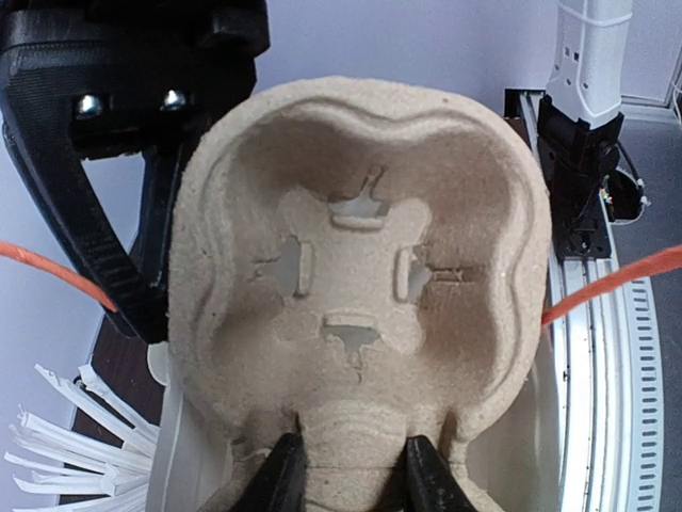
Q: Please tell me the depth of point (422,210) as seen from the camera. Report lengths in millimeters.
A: 125
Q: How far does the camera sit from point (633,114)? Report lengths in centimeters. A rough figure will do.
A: 42
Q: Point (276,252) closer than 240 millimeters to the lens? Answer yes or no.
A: Yes.
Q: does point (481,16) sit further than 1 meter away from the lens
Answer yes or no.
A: No.
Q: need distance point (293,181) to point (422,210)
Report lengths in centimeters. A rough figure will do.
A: 5
